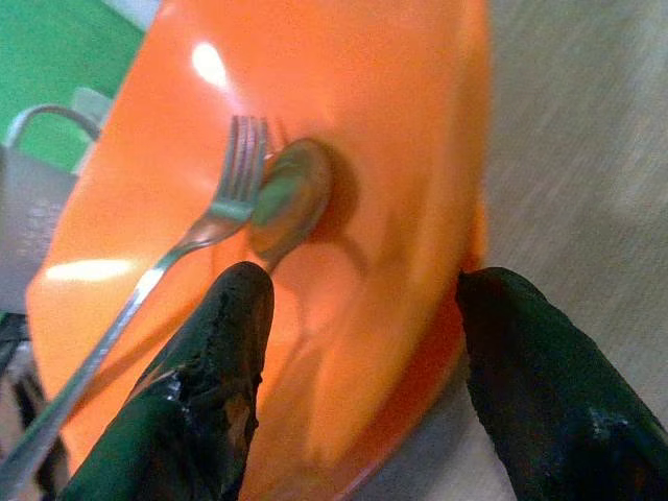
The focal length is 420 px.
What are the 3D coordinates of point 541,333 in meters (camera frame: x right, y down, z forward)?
(0.035, 0.014, 0.071)

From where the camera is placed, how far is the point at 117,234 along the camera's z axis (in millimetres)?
198

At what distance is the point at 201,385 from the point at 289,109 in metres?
0.144

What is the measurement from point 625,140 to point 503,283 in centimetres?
6.2

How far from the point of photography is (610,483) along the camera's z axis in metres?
0.056

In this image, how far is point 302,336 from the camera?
14.7cm

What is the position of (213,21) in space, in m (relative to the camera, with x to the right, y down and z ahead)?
(-0.050, -0.095, 0.177)

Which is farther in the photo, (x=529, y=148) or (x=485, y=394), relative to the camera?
(x=529, y=148)

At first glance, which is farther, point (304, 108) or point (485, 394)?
point (304, 108)

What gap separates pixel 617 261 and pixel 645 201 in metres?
0.016

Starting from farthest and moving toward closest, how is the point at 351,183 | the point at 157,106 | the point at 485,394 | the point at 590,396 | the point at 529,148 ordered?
the point at 157,106 → the point at 351,183 → the point at 529,148 → the point at 485,394 → the point at 590,396

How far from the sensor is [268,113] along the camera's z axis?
0.619ft

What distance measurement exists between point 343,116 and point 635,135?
0.095m

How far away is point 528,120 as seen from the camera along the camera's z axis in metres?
0.129

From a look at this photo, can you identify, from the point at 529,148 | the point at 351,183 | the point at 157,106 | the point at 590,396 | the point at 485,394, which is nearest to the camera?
the point at 590,396

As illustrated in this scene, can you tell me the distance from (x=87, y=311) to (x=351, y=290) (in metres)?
0.124

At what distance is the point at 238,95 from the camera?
0.625ft

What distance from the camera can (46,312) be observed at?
0.610 feet

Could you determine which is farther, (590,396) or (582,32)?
(582,32)

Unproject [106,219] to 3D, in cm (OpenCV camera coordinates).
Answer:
(-10.6, -1.3, 19.9)

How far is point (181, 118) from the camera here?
0.632 ft

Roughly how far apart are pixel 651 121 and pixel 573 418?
3.54 inches

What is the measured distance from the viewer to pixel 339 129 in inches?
6.53
